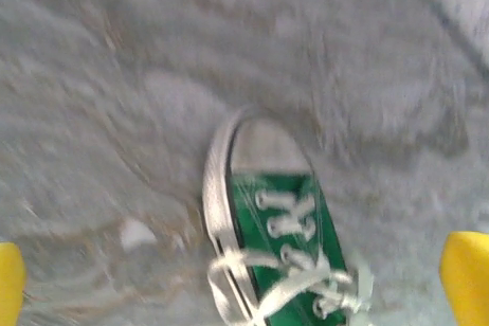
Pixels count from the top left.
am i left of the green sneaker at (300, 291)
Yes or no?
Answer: Yes
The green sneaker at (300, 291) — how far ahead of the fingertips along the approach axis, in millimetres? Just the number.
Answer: 101
